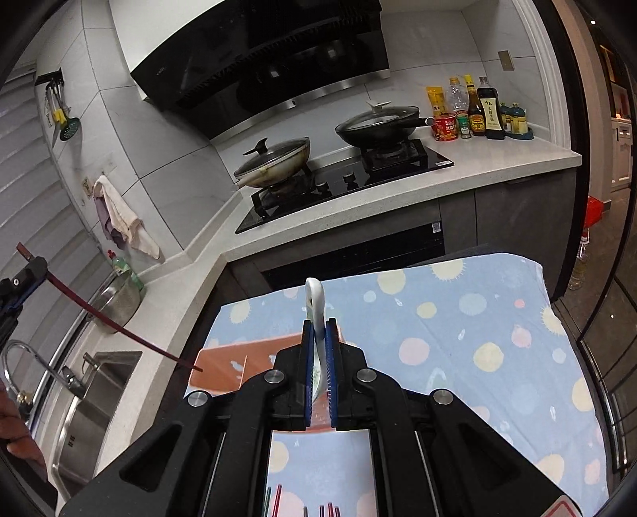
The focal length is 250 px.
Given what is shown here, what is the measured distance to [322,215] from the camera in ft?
2.164

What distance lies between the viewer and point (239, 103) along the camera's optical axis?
846 mm

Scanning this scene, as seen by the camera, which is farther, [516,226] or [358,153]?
[358,153]

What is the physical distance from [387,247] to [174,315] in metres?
0.624

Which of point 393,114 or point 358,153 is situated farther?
point 358,153

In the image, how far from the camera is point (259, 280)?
2.686 ft

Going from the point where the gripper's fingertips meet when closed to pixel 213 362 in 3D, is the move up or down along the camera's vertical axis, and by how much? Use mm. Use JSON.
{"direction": "down", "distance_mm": 85}

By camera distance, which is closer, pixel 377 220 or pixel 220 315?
pixel 220 315

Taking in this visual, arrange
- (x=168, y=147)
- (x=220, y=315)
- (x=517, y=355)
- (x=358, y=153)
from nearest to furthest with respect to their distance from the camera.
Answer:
1. (x=517, y=355)
2. (x=220, y=315)
3. (x=168, y=147)
4. (x=358, y=153)

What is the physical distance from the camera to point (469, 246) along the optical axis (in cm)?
68.8

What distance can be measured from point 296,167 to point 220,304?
1.743 ft

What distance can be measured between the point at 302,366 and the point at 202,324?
59.4 cm

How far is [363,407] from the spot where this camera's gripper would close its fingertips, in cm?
6.7

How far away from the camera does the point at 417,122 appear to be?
513 millimetres

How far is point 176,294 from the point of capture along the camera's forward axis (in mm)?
648

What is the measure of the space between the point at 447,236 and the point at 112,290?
3.992 feet

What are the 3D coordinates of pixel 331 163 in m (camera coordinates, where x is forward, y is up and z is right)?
(1.094, 0.490, 0.052)

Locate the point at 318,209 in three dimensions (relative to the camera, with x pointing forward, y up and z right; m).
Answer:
(0.709, 0.169, -0.005)

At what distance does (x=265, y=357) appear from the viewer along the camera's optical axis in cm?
27.5

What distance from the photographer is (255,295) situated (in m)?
0.860

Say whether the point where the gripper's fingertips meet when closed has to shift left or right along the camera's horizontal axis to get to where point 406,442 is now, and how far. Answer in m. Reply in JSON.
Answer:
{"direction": "right", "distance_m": 0.019}

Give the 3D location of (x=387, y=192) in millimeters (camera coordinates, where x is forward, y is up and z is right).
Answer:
(627, 202, 182)

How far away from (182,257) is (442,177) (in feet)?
2.810

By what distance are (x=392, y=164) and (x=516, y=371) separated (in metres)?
0.720

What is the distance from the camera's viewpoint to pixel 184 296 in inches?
24.05

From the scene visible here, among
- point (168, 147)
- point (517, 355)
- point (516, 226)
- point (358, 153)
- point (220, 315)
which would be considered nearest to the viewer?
point (517, 355)

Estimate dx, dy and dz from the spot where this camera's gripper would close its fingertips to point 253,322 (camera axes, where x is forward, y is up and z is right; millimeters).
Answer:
(370, -80, -142)
